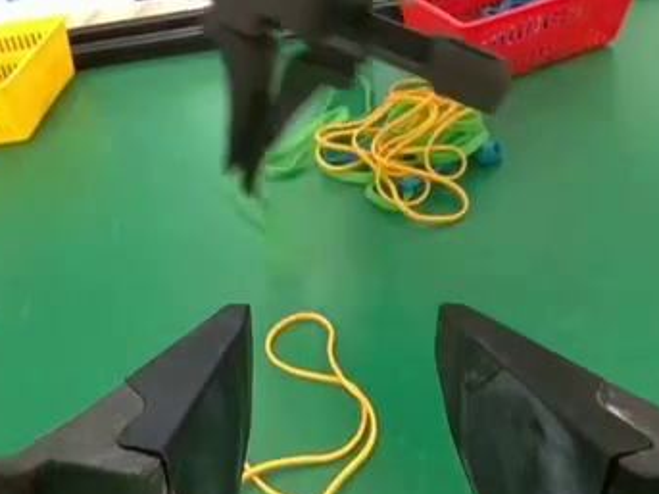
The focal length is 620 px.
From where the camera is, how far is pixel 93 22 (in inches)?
24.93

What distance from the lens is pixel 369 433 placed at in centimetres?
26.0

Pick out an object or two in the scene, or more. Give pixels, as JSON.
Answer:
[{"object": "yellow band", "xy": [306, 373]}]

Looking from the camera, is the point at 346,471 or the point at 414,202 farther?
the point at 414,202

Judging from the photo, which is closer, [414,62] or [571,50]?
[414,62]

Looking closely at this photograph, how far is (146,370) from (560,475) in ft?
0.162

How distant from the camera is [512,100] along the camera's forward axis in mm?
440

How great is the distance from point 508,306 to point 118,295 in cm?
20.8

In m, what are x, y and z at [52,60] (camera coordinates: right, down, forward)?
(-0.250, -0.168, 0.538)

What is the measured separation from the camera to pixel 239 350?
8.8 centimetres

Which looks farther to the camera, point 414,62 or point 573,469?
point 414,62

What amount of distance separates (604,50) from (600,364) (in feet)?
0.972

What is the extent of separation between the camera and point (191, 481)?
66mm

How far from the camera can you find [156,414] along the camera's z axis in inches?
2.60

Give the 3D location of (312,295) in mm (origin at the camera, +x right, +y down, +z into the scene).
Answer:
(-10, 25, 324)

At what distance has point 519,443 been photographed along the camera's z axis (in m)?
0.078

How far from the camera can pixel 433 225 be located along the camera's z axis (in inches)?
13.87

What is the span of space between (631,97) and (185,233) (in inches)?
12.03
